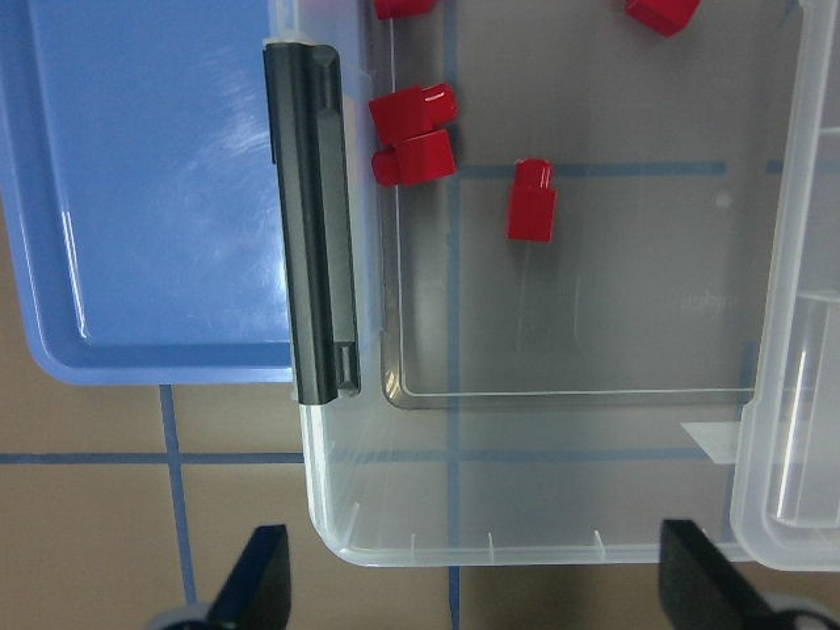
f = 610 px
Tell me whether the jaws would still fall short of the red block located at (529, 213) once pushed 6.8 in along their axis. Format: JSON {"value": true}
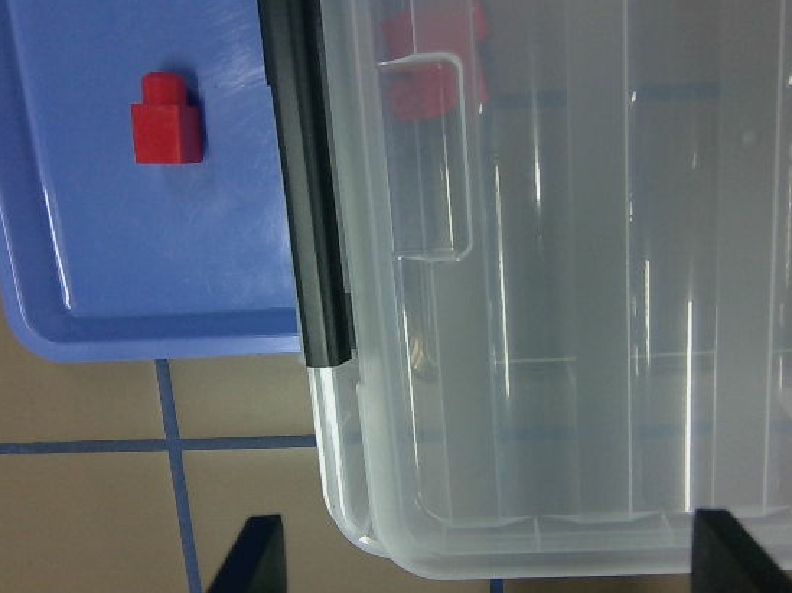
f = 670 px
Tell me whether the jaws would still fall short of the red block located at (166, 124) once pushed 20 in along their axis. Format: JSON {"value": false}
